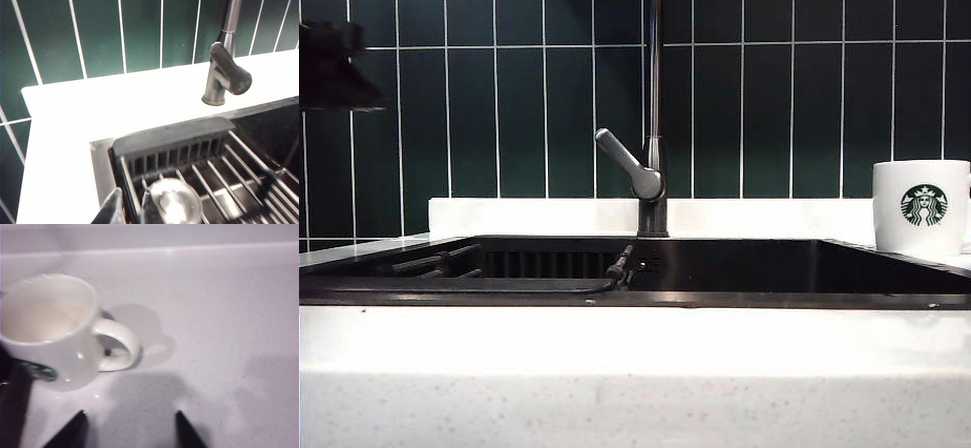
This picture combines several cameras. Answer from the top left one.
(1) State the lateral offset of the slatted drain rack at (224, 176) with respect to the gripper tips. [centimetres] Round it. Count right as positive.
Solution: 13
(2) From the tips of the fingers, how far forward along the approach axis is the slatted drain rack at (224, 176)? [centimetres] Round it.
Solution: 21
